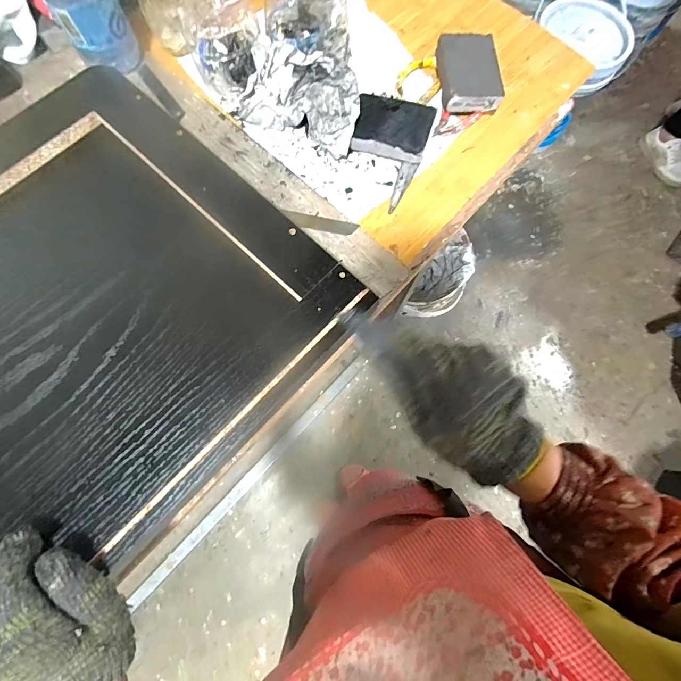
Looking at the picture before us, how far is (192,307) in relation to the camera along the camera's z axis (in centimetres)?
34.1

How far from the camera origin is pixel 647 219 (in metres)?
1.408

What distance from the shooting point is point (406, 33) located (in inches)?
20.66

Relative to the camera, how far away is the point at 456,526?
0.257 meters

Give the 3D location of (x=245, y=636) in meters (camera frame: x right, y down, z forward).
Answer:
(-0.274, 0.853, 1.061)

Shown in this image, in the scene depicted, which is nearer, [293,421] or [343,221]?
[343,221]

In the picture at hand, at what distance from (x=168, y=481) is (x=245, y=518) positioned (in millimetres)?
957

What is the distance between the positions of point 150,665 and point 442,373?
134.3 centimetres

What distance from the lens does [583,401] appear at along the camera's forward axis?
118.2cm

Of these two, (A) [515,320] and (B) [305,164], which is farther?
(A) [515,320]

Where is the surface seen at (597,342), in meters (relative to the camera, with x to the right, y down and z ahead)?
(0.928, 0.009, 1.326)

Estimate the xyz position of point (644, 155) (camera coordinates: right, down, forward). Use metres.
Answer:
(1.246, -0.760, 1.506)

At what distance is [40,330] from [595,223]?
1740 millimetres

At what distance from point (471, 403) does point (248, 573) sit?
113.1cm

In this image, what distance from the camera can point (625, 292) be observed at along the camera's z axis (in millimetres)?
1381

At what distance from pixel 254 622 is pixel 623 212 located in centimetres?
195.2

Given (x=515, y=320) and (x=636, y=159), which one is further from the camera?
(x=636, y=159)

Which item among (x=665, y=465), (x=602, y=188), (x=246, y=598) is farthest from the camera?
(x=602, y=188)

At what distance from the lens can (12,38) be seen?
45.5cm

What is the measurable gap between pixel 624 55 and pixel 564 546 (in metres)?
1.626

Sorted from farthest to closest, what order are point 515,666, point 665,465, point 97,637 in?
point 665,465 > point 97,637 > point 515,666

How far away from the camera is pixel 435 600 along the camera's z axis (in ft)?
0.667

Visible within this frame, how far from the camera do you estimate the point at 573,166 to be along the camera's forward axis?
1493mm
